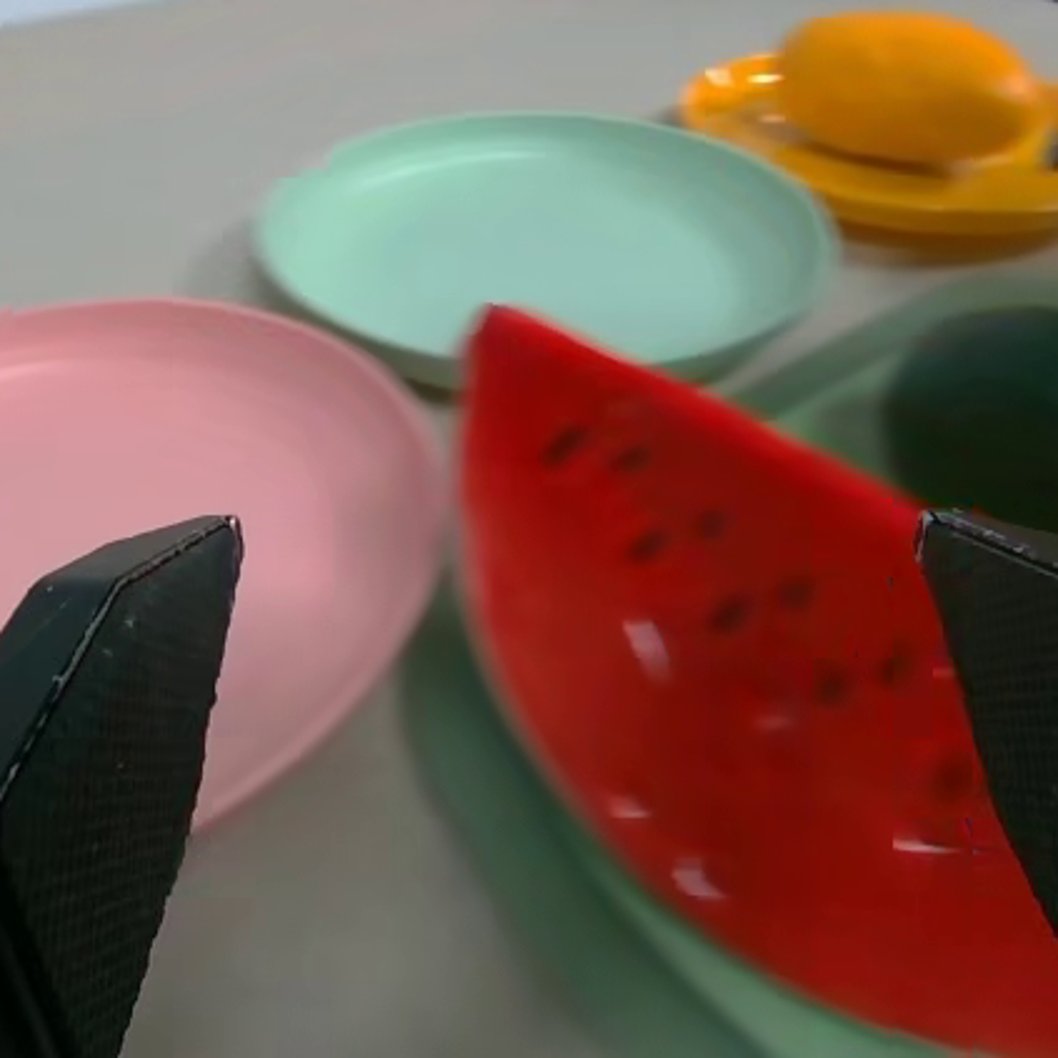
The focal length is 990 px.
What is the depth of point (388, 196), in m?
0.388
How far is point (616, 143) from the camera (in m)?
0.409
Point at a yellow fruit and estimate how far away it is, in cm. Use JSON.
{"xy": [911, 88], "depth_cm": 39.0}
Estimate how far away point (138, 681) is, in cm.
7.6
